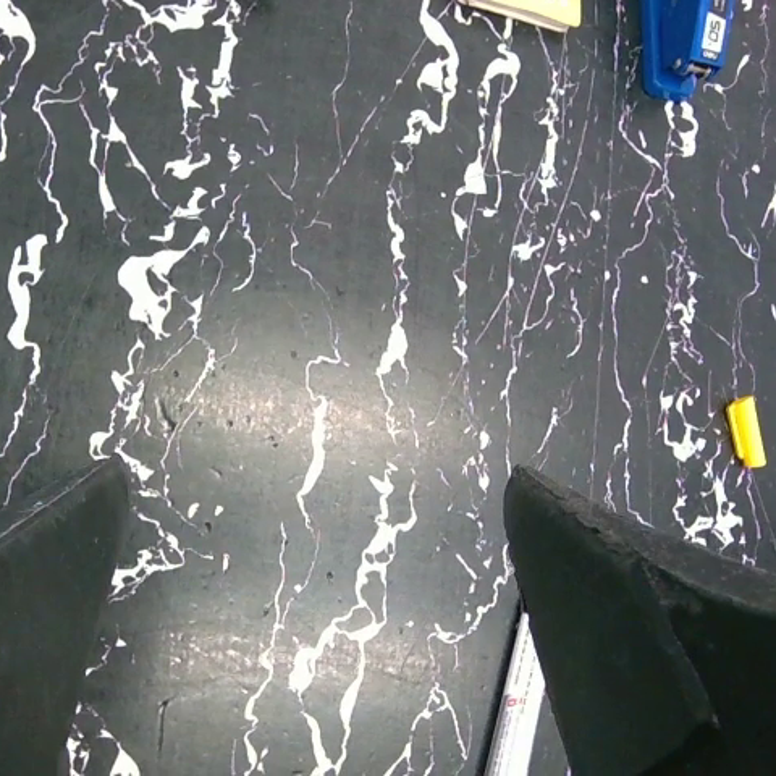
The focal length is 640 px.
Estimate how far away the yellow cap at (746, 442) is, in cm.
39.3
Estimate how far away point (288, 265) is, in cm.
31.5
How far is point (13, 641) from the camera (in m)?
0.096
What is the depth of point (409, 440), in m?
0.324
